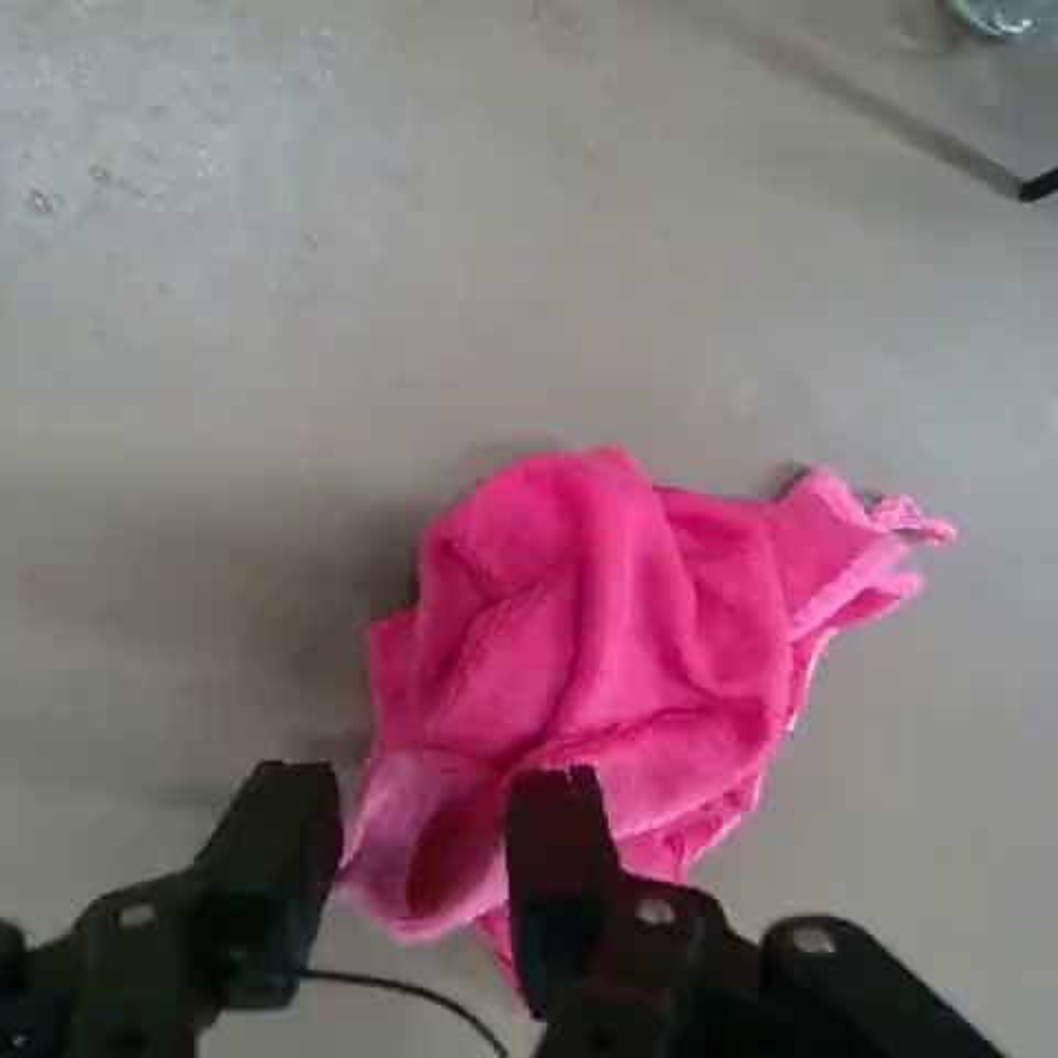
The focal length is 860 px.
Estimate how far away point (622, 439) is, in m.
0.21
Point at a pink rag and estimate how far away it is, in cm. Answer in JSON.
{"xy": [616, 622], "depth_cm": 17.4}
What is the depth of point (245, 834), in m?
0.11
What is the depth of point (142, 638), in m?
0.19
